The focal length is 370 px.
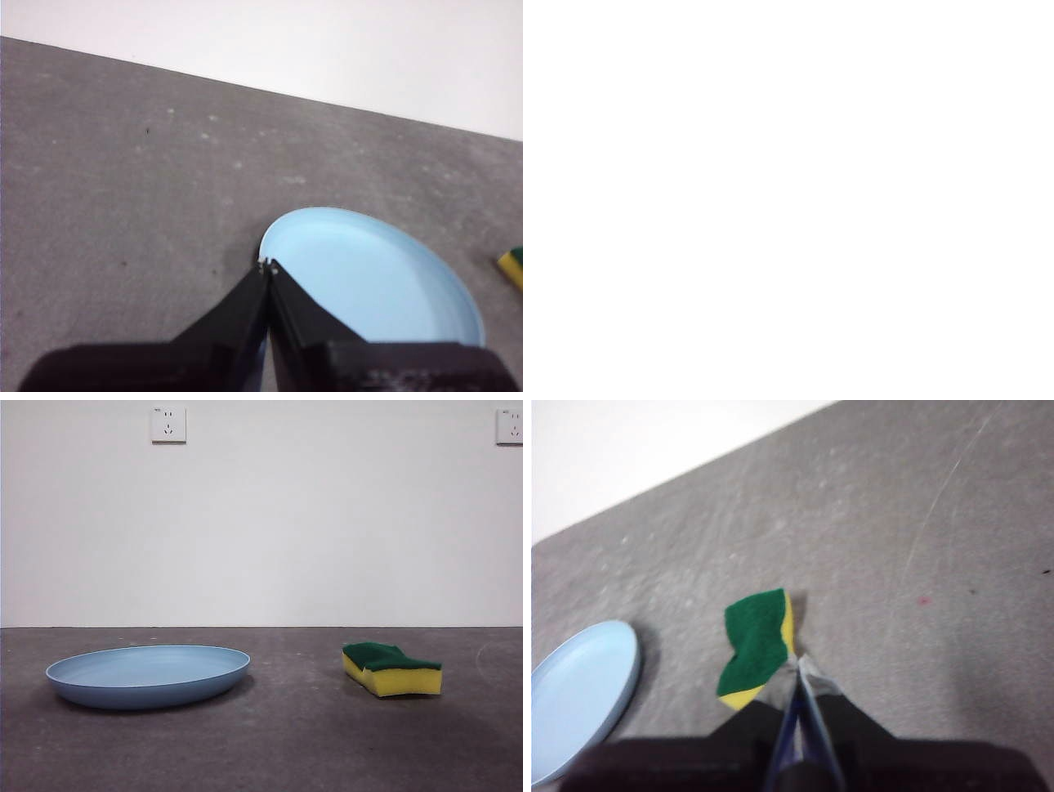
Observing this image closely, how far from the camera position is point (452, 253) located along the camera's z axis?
0.453 meters

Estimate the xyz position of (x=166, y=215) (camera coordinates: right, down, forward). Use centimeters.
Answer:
(-10.0, 1.9, 36.4)

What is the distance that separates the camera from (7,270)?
0.266 meters

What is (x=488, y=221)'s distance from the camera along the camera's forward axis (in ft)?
1.817

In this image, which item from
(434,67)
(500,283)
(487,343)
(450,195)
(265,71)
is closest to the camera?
(487,343)

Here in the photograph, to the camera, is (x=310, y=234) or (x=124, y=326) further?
(x=310, y=234)

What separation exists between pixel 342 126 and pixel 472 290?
1.347ft

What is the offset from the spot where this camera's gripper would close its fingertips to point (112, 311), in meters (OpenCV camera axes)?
(-0.109, 0.055, 0.129)

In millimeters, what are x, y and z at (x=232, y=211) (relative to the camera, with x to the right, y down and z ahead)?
(-38, 16, 399)

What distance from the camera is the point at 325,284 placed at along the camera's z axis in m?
0.338

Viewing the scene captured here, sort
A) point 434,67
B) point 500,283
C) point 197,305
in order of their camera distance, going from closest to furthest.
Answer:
point 197,305, point 500,283, point 434,67

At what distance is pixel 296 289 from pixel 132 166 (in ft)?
1.170

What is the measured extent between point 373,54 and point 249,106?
312 millimetres

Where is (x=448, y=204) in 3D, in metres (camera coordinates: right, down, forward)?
(0.273, 0.012, 0.564)

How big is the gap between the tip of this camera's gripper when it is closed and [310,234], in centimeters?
25.5

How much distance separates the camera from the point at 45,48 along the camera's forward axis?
2.126 ft

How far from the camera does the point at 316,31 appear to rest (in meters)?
0.744

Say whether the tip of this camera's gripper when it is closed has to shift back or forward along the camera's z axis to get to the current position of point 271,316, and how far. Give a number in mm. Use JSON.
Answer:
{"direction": "back", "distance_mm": 22}

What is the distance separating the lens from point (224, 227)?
374 millimetres

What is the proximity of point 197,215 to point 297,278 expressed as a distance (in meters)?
0.120

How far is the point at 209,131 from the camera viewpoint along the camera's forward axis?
0.549 m

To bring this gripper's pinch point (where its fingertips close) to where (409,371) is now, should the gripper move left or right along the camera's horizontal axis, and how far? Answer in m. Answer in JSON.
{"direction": "right", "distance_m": 0.020}

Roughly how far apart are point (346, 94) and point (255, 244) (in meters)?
0.577

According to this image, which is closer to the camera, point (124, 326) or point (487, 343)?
point (124, 326)

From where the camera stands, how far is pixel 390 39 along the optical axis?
0.779m

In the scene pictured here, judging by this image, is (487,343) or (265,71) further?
(265,71)

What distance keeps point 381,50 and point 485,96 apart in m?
0.313
